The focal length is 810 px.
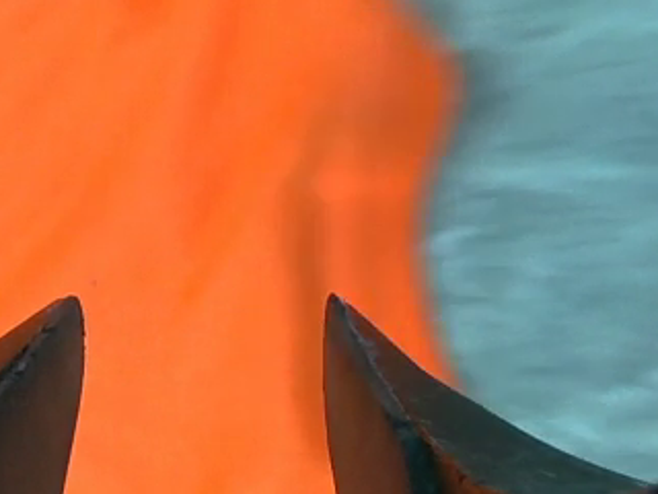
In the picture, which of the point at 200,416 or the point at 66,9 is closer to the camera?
the point at 66,9

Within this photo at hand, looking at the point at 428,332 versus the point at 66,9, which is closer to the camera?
the point at 66,9

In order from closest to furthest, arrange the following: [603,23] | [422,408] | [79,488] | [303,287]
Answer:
[422,408]
[603,23]
[303,287]
[79,488]

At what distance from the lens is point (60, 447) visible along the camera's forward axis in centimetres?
12.8

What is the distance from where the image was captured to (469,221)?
241mm

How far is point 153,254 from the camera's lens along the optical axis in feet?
0.819

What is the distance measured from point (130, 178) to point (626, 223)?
144 mm

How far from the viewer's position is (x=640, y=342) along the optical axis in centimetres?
24.9

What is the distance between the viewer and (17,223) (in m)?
0.250

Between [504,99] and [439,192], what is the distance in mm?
31

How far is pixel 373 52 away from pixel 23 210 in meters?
0.119

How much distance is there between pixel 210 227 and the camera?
246mm

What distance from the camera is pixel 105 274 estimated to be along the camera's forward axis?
253 mm

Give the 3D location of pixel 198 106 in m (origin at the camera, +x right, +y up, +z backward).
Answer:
(-0.039, 0.041, -0.234)

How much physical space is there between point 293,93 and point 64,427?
0.130 meters

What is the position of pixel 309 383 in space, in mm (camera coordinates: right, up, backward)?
(-7, -43, -259)

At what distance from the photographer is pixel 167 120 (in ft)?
0.775

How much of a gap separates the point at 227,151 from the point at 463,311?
85 mm

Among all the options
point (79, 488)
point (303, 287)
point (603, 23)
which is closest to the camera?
point (603, 23)

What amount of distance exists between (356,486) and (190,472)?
0.176 meters

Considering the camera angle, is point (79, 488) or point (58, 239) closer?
point (58, 239)

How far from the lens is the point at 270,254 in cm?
24.7

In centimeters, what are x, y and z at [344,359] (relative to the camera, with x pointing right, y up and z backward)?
(0.2, -1.6, -12.0)
